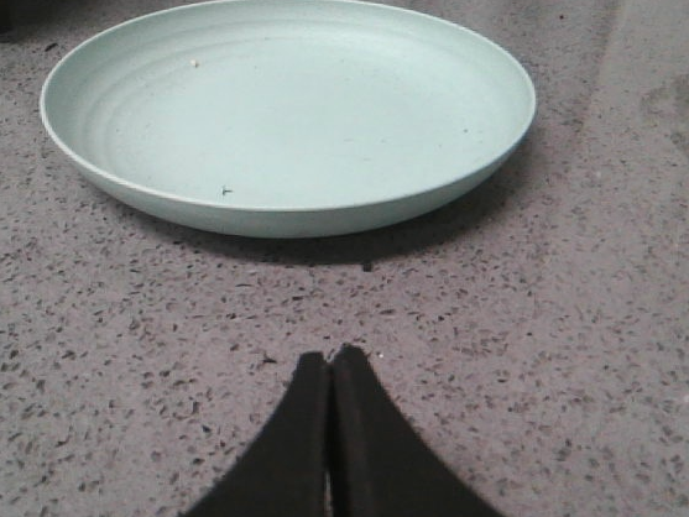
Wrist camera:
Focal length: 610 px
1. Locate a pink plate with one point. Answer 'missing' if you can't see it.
missing
2. Relative to the camera, is the surface at x=291, y=247 nearer than the pale green plate at x=283, y=113? Write 1 for yes and 0 for no. Answer 'missing' if you can't see it.
1
